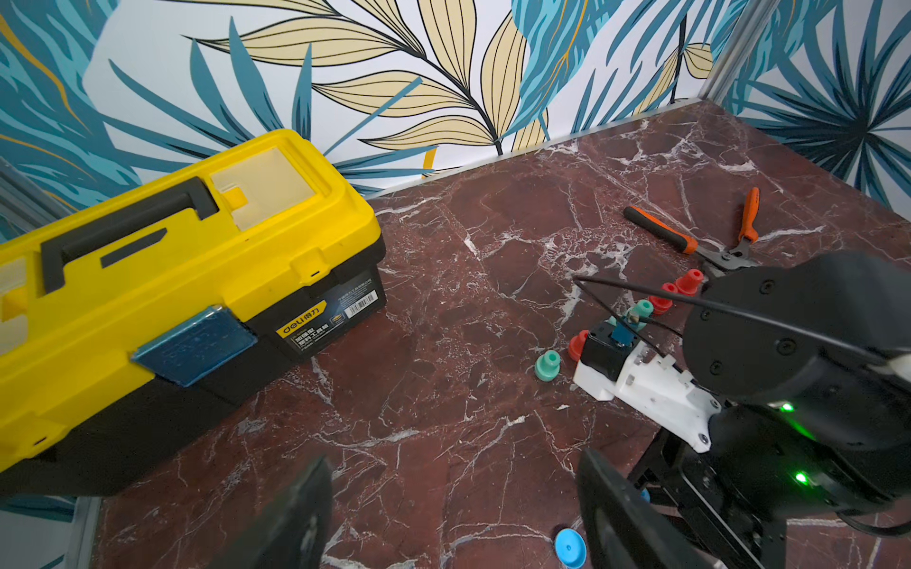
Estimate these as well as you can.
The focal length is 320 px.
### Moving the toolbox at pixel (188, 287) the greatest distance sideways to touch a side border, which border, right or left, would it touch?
right

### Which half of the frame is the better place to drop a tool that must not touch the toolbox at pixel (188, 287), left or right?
right

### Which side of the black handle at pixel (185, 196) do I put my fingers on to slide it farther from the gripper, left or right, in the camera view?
right

